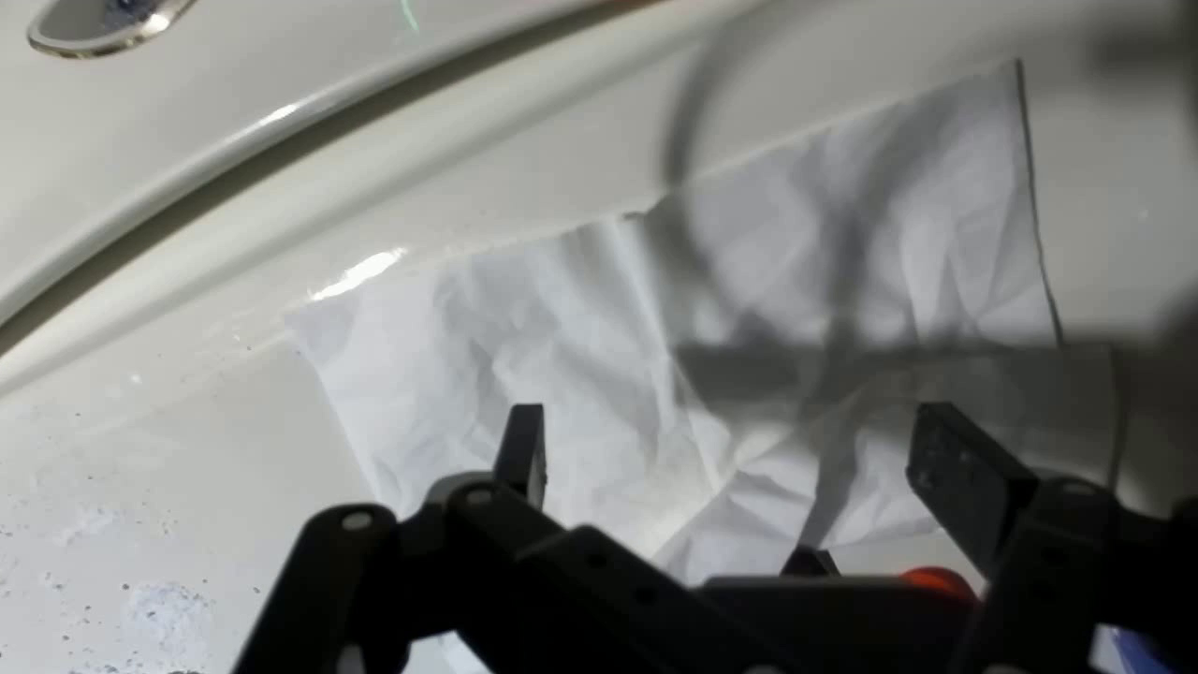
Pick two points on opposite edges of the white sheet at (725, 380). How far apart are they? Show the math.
Actual size ≈ 21.5 cm
Opposite edges: (378, 497), (1042, 275)
Size in the image = sqrt((1042 - 378)^2 + (497 - 275)^2) = 700 px
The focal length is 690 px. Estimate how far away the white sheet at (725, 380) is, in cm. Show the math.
Depth = focal length * actual size / size in the image = 690 * 21.5 / 700 = 21.2 cm
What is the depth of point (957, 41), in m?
0.16
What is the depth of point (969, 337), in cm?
19.3
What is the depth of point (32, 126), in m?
0.23
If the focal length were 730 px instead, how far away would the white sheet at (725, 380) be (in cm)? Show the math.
Depth = focal length * actual size / size in the image = 730 * 21.5 / 700 = 22.4 cm
